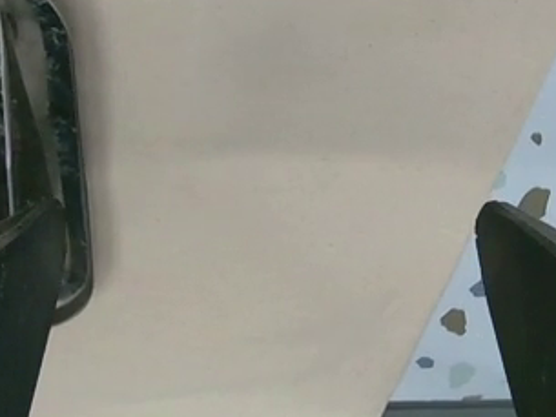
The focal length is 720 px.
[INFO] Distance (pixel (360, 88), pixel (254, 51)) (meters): 0.037
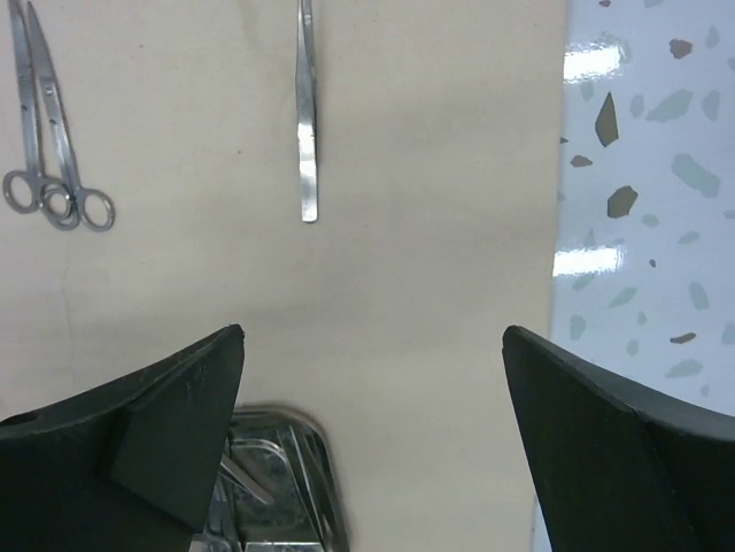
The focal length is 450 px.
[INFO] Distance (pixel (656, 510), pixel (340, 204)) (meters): 0.234
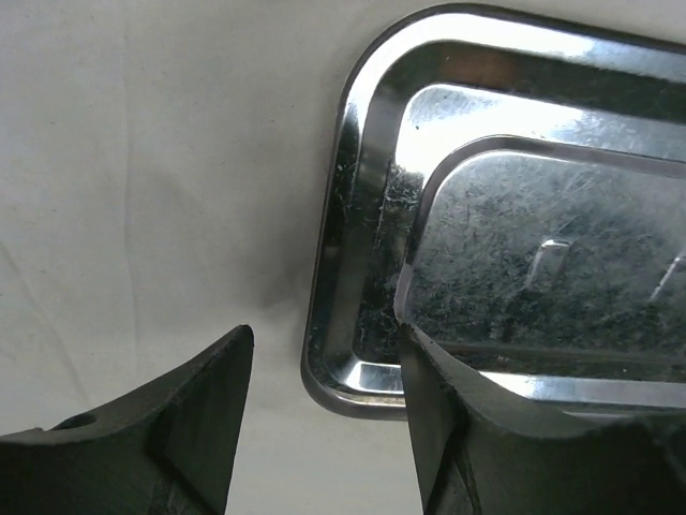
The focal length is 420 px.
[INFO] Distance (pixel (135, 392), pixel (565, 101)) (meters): 0.148
